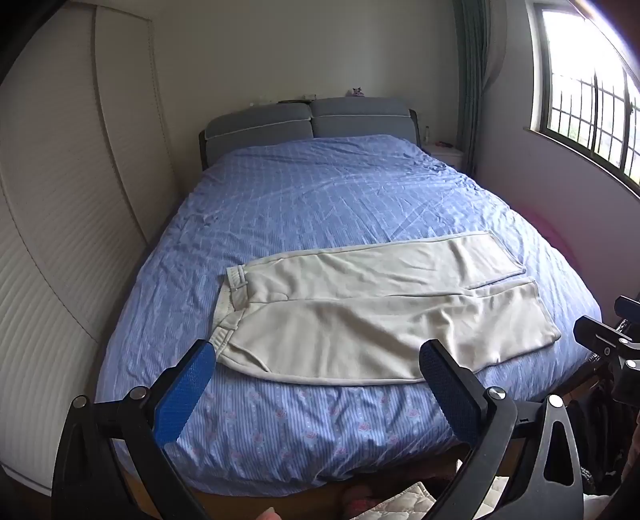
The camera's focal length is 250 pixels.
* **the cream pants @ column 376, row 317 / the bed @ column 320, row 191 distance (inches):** 29
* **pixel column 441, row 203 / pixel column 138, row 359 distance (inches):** 49
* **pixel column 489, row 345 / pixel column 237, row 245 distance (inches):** 32
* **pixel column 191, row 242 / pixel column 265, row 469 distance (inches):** 33
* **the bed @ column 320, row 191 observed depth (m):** 1.09
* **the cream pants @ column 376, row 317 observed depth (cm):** 54
